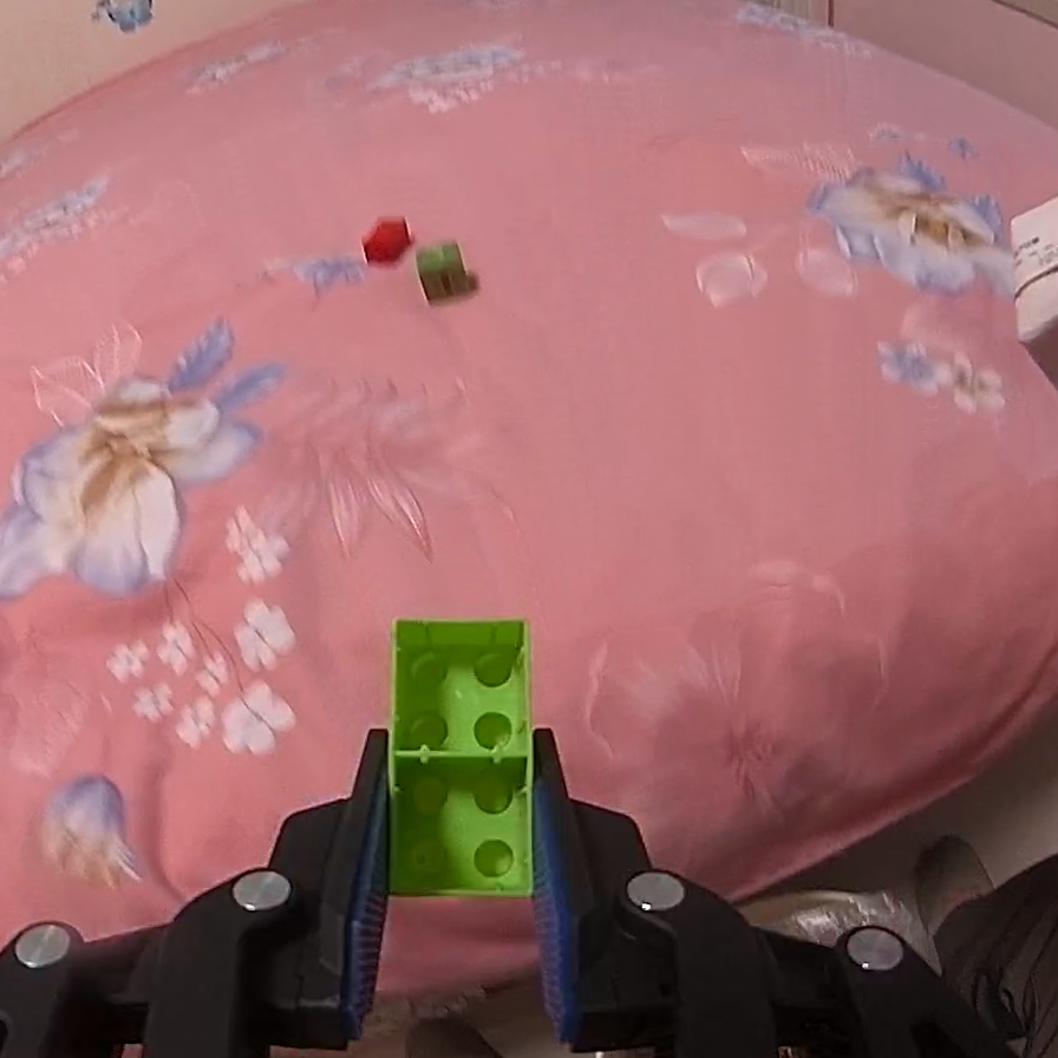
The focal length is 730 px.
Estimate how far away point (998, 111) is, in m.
0.57
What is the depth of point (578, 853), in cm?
8.6
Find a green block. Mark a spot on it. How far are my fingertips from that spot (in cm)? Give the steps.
Where the fingertips would meet: pixel (464, 767), depth ≈ 13.1 cm
Green block: pixel (461, 674), depth ≈ 11.5 cm
Forward = object depth - fingertip depth = 11.5 - 13.1 = -1.6 cm
Right of the fingertips ≈ -0.1 cm
Down from the fingertips ≈ -1.9 cm
Total distance = √(forward² + right² + down²) = √((-1.6)² + (-0.1)² + (-1.9)²) = 2.5 cm
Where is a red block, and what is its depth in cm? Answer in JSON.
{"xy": [389, 242], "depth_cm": 47.5}
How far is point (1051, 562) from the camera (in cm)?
27.6
